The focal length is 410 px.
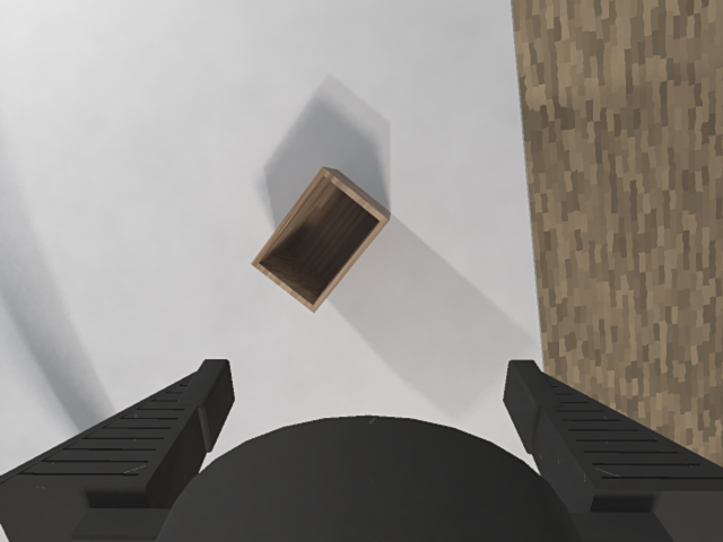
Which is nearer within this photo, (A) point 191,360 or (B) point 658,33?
(A) point 191,360

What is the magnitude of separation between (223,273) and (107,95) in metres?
0.199

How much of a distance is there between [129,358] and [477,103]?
0.440 meters

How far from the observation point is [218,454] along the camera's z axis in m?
0.466

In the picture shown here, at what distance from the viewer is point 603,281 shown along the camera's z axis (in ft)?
3.384

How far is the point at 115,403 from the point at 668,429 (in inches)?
51.02

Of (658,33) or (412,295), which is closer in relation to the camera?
(412,295)

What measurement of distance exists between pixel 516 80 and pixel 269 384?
1.248 ft

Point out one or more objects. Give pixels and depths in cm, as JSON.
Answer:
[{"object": "bin", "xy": [321, 237], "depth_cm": 40.0}]

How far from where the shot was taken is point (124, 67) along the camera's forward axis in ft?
1.263

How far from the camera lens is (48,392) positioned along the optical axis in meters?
0.467

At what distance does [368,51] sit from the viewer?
364 millimetres

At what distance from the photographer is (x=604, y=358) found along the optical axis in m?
1.073

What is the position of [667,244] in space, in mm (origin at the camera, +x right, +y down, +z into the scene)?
(743, -65, 1000)

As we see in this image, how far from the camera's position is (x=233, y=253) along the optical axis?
414 millimetres

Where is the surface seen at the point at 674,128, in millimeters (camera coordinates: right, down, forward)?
(720, -328, 945)

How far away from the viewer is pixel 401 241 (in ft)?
1.304

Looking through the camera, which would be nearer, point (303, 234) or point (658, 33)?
point (303, 234)
